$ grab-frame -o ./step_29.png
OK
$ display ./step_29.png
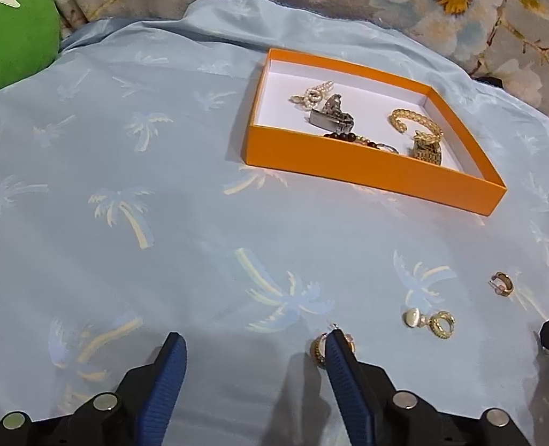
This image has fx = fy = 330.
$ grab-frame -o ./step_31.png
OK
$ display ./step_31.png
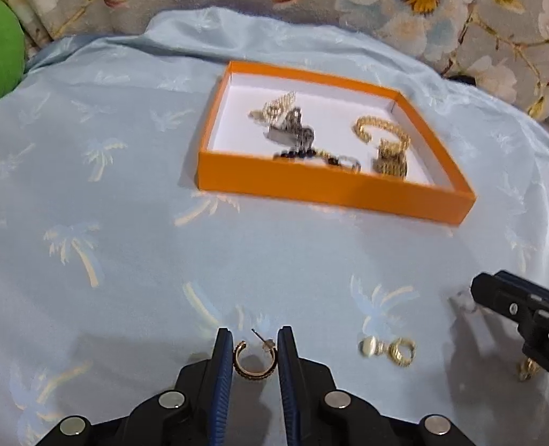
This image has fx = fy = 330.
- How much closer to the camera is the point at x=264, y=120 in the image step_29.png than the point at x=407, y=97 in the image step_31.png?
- 11.1 cm
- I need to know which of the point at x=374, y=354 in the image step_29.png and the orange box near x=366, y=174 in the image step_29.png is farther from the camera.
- the orange box near x=366, y=174 in the image step_29.png
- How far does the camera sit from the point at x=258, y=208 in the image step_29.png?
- 19.4 cm
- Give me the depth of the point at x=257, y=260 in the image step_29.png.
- 16.5 cm
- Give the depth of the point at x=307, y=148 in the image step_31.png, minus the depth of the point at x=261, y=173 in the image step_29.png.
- 6.0 cm
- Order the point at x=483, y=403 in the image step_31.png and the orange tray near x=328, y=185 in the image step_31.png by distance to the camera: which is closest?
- the point at x=483, y=403 in the image step_31.png
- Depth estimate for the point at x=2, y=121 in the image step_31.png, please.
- 25.2 cm
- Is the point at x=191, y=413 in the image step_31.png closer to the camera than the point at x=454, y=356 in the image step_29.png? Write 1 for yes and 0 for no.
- 1
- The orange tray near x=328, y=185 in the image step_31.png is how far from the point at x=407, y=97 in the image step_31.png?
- 26.2 cm
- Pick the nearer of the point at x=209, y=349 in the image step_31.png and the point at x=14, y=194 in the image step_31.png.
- the point at x=209, y=349 in the image step_31.png
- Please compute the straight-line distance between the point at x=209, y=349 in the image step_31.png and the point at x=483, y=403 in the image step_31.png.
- 14.8 cm
